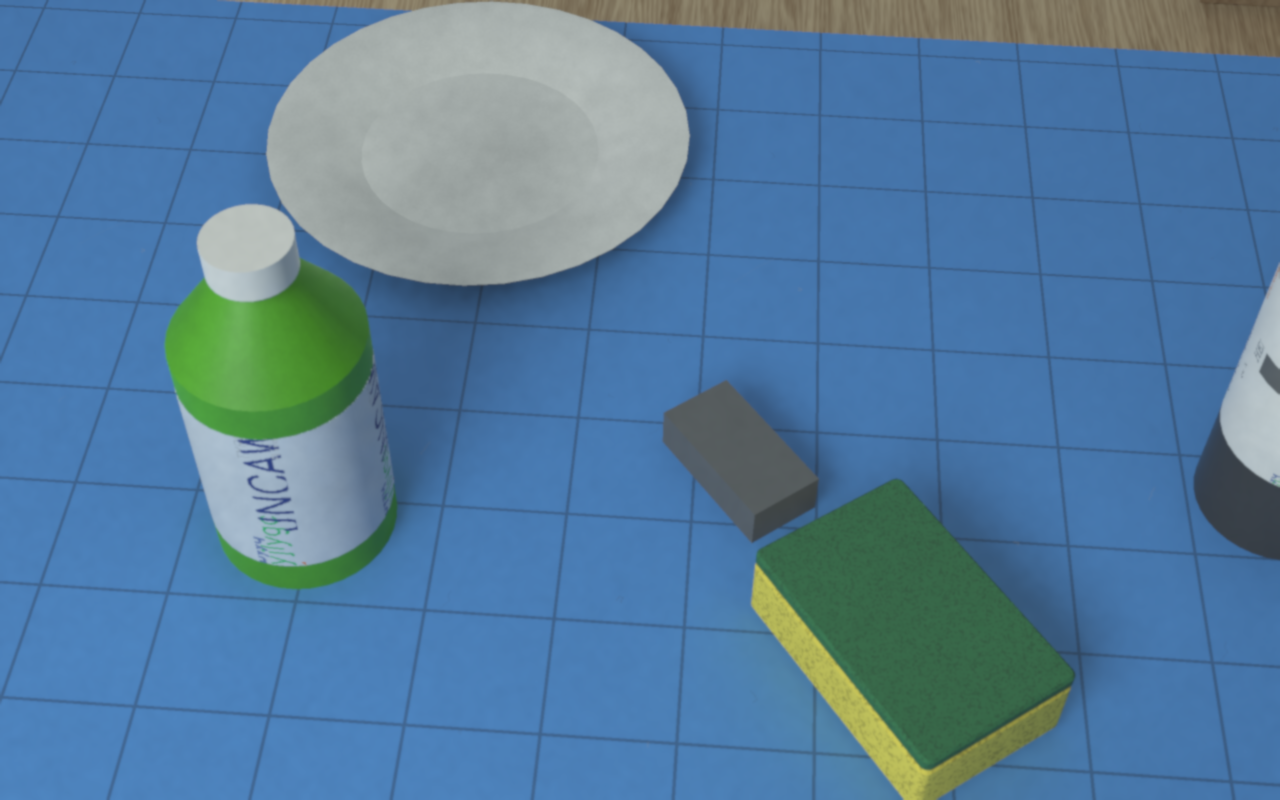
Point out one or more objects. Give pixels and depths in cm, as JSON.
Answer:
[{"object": "plate", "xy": [477, 143], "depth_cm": 79.2}, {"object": "sponge", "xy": [909, 641], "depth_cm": 59.3}]

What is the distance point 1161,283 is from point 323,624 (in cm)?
37.4

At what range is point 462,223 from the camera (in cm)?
75.9

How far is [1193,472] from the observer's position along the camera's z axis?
0.682 m

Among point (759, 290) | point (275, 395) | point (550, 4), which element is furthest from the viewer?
point (550, 4)

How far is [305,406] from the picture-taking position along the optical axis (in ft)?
1.870

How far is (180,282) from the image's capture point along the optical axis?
74.1cm

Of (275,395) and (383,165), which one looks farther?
(383,165)

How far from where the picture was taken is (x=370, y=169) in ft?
2.560

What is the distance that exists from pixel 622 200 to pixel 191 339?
243 mm

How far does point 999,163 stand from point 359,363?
34.3cm

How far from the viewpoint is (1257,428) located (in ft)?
2.035

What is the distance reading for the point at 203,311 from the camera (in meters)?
0.565

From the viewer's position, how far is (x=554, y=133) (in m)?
0.797

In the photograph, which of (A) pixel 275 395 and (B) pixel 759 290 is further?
(B) pixel 759 290

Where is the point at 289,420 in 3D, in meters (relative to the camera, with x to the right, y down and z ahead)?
(-0.113, 0.007, 0.572)

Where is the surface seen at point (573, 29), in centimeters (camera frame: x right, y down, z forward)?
(-3.1, -17.3, 83.0)

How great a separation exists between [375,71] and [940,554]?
1.190 ft
